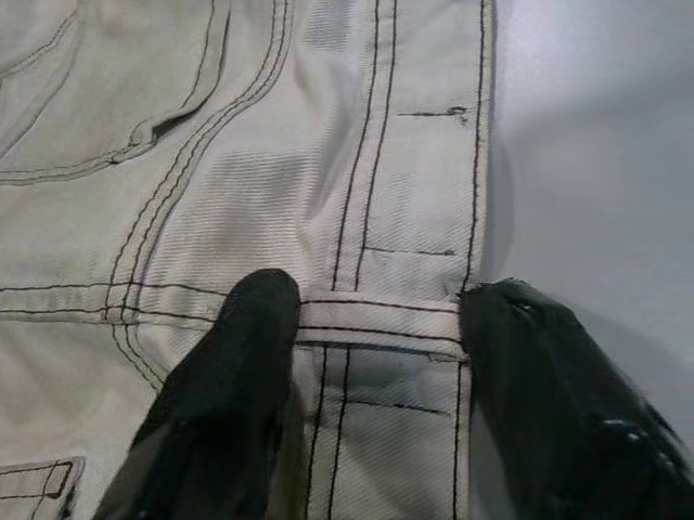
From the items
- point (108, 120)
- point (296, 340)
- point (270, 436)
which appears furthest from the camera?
point (108, 120)

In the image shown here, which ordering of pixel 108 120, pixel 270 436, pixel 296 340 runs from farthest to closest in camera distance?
pixel 108 120
pixel 296 340
pixel 270 436

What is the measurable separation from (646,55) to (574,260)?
0.06 meters

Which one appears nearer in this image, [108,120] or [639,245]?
[639,245]

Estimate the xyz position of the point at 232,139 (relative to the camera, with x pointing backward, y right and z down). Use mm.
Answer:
(-127, -37, -35)

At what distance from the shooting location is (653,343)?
0.269 feet

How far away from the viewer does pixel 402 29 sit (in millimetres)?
126

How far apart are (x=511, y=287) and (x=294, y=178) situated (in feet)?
0.20

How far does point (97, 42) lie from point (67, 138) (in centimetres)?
5.5

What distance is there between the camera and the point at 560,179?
100mm

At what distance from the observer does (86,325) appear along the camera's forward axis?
0.12 m

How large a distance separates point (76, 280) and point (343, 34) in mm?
107

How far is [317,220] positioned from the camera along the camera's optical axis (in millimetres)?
111

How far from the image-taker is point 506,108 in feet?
0.35

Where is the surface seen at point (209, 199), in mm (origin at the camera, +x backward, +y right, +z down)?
(-117, -40, -16)

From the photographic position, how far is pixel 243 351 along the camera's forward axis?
6.8 centimetres

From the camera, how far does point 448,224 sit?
102mm

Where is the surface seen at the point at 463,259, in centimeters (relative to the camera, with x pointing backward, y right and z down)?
(-9.9, 2.5, 0.0)

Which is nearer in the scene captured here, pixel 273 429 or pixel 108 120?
pixel 273 429

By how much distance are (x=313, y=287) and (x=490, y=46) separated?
79mm

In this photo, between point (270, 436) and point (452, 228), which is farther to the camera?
point (452, 228)

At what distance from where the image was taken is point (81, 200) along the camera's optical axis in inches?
5.48

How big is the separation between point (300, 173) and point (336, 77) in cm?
3.4
